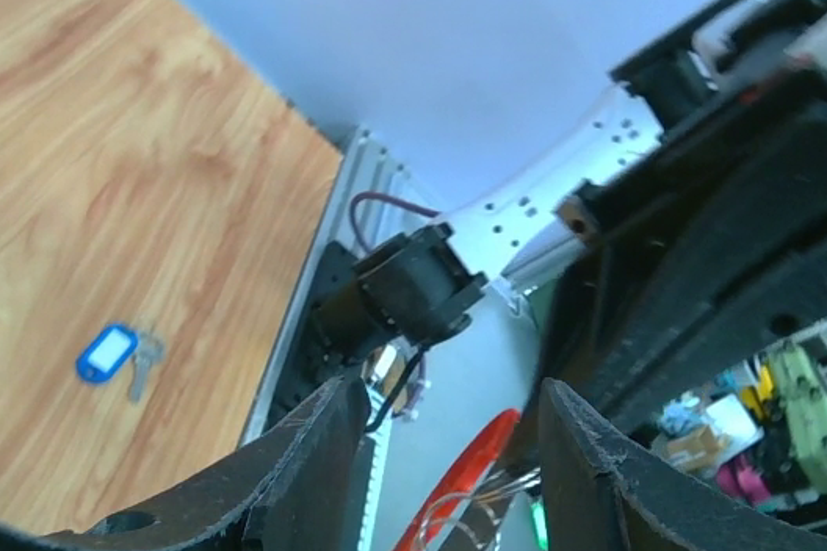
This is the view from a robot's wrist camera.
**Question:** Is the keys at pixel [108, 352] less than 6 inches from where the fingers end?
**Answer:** No

